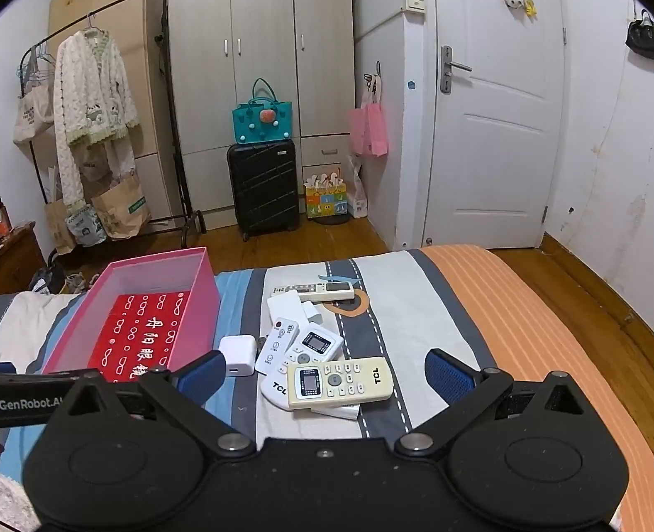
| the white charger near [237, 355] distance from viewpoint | 39.0 centimeters |
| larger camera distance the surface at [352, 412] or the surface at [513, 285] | the surface at [513, 285] |
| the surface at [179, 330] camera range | 32.3 centimeters |
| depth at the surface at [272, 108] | 144.7 centimeters |
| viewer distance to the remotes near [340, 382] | 32.3 centimeters |
